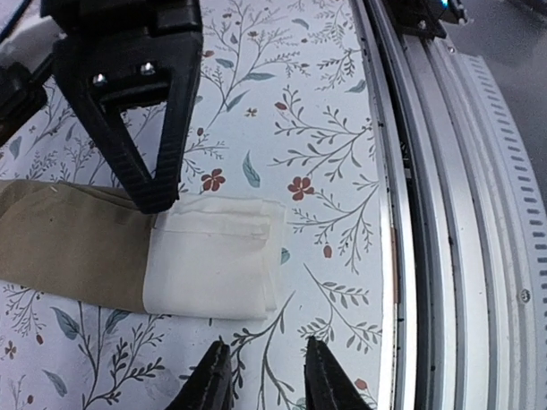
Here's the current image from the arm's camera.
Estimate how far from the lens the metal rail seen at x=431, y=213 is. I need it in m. around 0.205 m
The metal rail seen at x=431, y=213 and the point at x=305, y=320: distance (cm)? around 11.9 cm
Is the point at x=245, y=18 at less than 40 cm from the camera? yes
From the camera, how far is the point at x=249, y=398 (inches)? around 6.1 in
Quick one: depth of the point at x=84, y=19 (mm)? around 86 mm
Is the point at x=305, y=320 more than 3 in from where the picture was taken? yes
